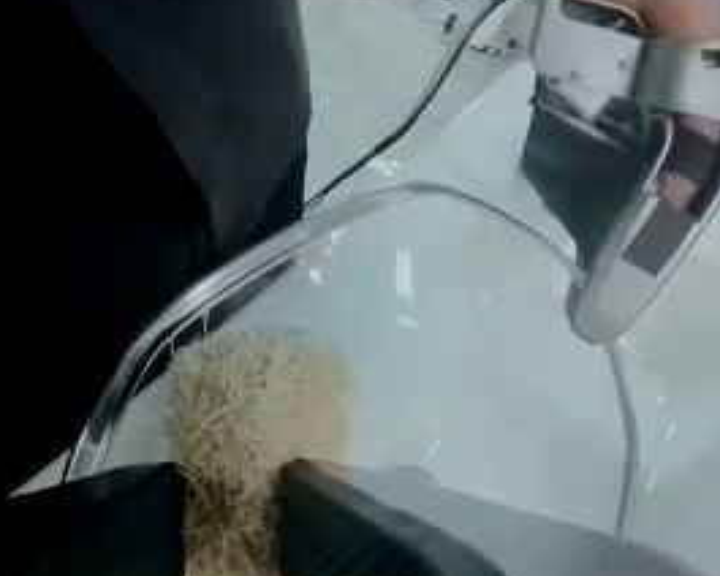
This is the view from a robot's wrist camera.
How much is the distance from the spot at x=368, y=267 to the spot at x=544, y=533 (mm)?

214 millimeters

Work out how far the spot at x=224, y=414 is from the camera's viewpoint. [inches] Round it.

4 inches

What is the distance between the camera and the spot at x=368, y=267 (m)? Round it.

0.20 meters

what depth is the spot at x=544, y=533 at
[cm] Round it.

25 centimeters

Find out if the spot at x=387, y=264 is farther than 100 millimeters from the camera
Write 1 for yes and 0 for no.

1

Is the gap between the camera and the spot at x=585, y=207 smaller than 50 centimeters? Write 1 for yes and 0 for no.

1

